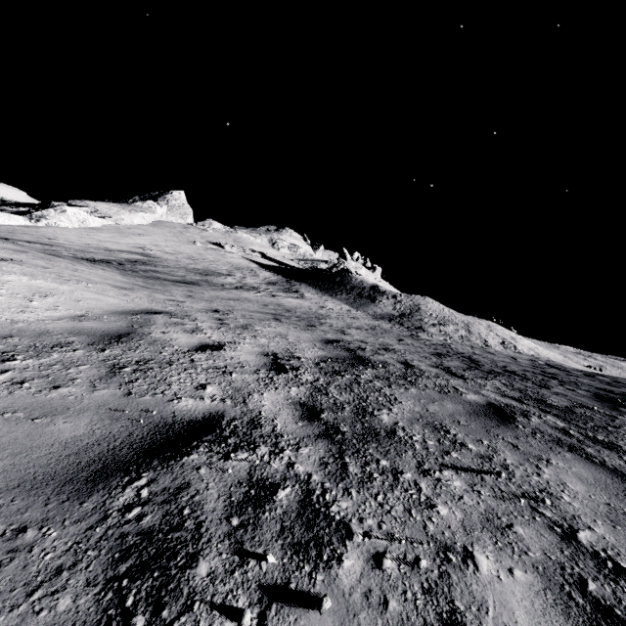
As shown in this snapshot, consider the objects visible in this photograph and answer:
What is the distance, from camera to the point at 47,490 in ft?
5.19

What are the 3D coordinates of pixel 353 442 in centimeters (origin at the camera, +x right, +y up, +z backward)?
(36, -114, -274)

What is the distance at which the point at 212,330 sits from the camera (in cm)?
560

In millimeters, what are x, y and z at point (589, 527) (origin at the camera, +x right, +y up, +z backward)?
(1862, -1447, -2109)

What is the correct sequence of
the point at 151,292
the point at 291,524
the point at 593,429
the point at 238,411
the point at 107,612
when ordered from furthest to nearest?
the point at 151,292 > the point at 593,429 > the point at 238,411 > the point at 291,524 > the point at 107,612

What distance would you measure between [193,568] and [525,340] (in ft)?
103

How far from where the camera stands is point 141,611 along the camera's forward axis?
45.3 inches

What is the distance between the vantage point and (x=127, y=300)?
233 inches

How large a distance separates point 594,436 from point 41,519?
5545 mm

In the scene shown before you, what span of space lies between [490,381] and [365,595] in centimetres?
638

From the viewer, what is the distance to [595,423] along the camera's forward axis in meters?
4.66

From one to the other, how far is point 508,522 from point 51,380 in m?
3.61

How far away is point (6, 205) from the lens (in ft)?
112

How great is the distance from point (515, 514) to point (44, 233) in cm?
2805

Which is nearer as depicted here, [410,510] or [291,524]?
[291,524]

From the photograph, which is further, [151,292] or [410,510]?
[151,292]

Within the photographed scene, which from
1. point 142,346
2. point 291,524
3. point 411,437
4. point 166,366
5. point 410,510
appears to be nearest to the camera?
point 291,524

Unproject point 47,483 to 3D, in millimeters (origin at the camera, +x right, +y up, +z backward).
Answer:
(-1375, -884, -1621)

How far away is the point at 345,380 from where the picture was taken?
4.61m

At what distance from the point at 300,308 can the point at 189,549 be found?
48.1 feet

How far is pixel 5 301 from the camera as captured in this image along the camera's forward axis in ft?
13.6

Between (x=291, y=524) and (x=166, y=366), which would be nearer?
(x=291, y=524)

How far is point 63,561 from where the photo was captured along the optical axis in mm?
1266
